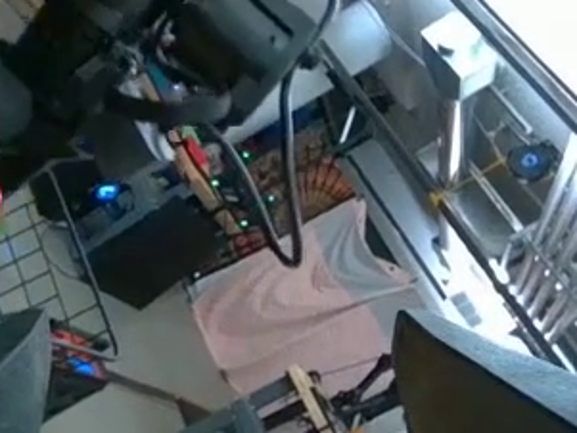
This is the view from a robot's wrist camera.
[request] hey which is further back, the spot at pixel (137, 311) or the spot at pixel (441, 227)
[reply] spot at pixel (441, 227)
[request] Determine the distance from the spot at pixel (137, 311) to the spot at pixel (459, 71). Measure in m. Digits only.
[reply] 2.49
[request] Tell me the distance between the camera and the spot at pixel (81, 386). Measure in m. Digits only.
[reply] 1.80
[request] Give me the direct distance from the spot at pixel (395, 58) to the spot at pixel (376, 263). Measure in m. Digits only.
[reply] 1.67
